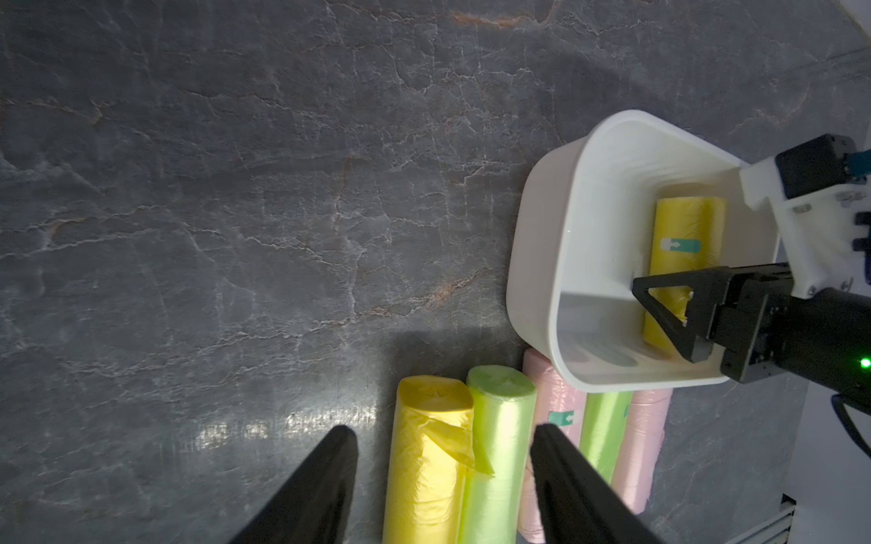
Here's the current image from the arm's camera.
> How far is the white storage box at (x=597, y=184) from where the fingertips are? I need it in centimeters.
I'd put it at 24.1 centimeters.
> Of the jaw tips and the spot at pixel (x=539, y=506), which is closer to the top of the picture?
The jaw tips are nearer the top of the picture than the spot at pixel (x=539, y=506).
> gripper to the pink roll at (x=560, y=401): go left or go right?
Right, I think.
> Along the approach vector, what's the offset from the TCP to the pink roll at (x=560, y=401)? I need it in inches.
3.7 inches forward.
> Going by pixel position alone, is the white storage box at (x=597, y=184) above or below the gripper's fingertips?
In the photo, the white storage box at (x=597, y=184) is above the gripper's fingertips.
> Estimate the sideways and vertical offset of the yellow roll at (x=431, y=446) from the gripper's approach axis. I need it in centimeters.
Go 0.4 centimeters left and 8.0 centimeters down.
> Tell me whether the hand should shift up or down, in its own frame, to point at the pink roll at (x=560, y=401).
It's down in the gripper's frame.
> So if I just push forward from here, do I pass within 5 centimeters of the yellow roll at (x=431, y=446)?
No.
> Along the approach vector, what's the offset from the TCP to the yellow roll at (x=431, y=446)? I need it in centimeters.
Estimated 5.4 centimeters.
